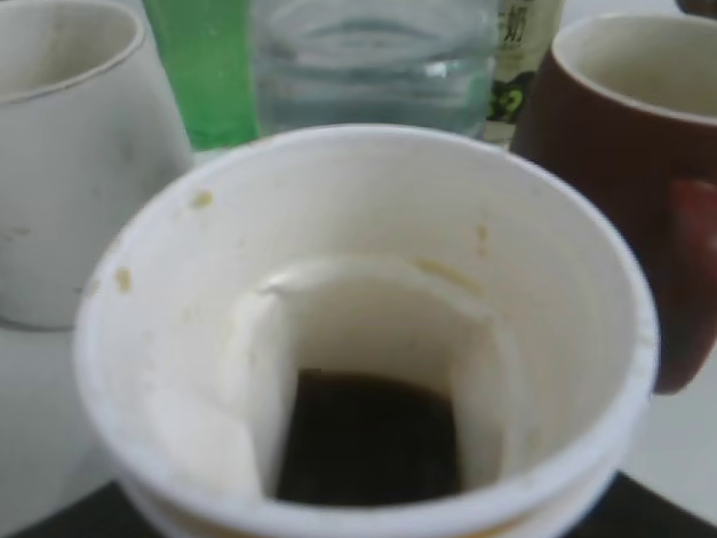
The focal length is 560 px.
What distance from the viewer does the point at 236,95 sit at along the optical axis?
0.27 meters

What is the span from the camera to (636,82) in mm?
207

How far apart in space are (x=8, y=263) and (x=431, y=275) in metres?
0.14

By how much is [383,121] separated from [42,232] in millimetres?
112

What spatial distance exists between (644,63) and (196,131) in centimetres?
19.7

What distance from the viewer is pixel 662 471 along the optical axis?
0.16 metres

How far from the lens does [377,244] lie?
0.11 metres

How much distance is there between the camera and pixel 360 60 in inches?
4.58

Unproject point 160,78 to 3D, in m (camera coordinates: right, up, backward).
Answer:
(-0.065, 0.062, -0.183)

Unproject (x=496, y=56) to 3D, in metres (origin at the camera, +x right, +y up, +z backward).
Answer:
(0.062, 0.095, -0.251)

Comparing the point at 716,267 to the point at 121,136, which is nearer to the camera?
the point at 716,267

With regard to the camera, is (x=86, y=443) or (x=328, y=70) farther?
(x=86, y=443)

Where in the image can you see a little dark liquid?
(371, 440)

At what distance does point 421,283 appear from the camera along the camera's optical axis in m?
0.11

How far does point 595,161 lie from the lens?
160mm

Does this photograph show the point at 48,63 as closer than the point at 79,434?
No

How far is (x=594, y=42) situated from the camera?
7.69 inches

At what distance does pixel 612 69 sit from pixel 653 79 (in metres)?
0.01
